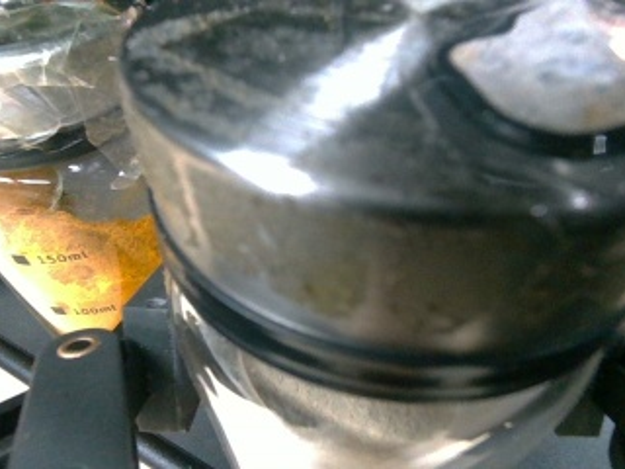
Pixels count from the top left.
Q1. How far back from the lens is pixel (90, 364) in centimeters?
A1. 6 cm

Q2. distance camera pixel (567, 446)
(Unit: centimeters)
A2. 10 cm

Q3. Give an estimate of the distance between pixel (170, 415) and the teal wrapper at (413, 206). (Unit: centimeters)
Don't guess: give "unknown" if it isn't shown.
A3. unknown

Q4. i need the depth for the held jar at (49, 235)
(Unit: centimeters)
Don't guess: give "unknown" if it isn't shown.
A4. 10 cm

